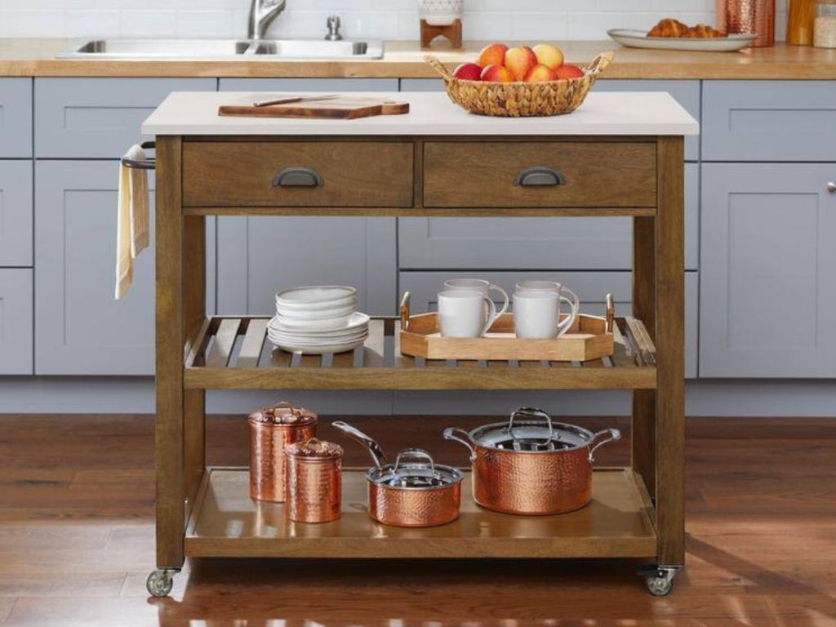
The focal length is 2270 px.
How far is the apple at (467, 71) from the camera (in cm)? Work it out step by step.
Edge pixels: (454, 70), (481, 72)
True span ≈ 5.3 cm
Span in pixels = √((481 - 454)² + (72 - 70)²) = 27 px
Distance = focal length · true span / span in pixels = 2270 · 5.3 / 27 = 445.6 cm
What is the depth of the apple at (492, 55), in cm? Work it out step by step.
Edge pixels: (478, 56), (505, 56)
True span ≈ 5.3 cm
Span in pixels = 505 - 478 = 27 px
Distance = focal length · true span / span in pixels = 2270 · 5.3 / 27 = 445.6 cm
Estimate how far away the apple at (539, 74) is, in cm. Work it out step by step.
Edge pixels: (526, 77), (557, 77)
True span ≈ 6.0 cm
Span in pixels = 557 - 526 = 31 px
Distance = focal length · true span / span in pixels = 2270 · 6.0 / 31 = 439.4 cm
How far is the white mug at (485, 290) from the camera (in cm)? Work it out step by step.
Edge pixels: (446, 280), (506, 312)
True span ≈ 13.9 cm
Span in pixels = √((506 - 446)² + (312 - 280)²) = 68 px
Distance = focal length · true span / span in pixels = 2270 · 13.9 / 68 = 464.0 cm
